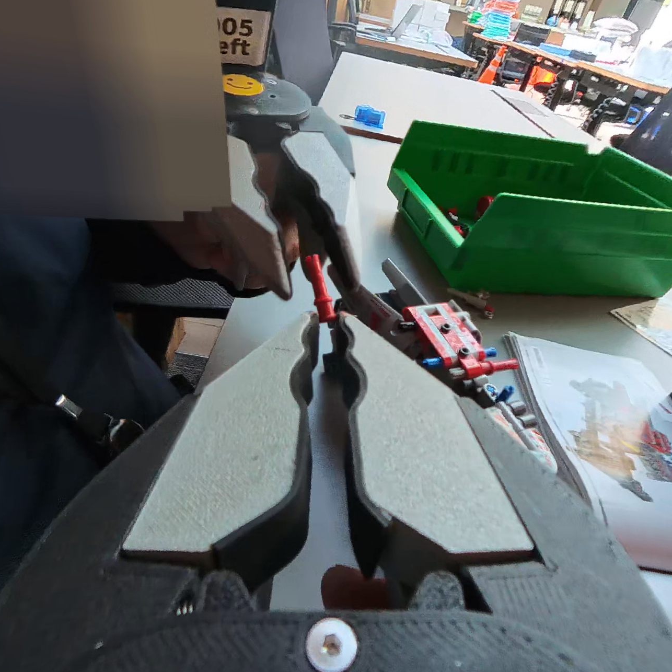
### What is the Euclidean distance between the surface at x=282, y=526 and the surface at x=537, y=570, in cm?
~3.9 cm

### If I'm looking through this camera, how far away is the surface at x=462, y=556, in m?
~0.062 m

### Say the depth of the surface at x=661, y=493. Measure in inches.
~9.5 in

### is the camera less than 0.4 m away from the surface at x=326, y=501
yes

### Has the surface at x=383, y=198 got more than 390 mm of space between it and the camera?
yes

